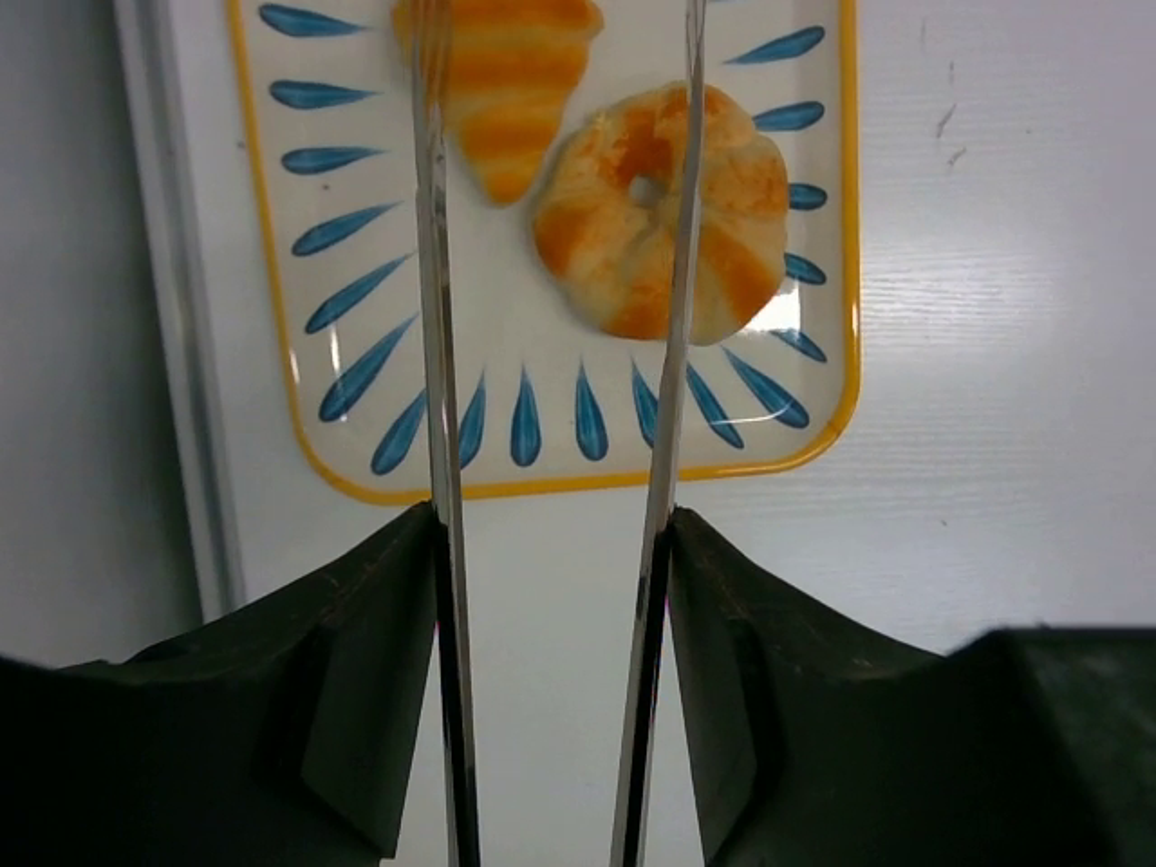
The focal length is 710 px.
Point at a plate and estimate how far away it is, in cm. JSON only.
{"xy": [555, 396], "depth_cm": 34.1}
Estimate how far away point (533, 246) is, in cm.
32.8
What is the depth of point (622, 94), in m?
0.315
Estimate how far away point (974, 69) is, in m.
0.322
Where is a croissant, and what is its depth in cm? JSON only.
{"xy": [519, 53], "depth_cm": 28.4}
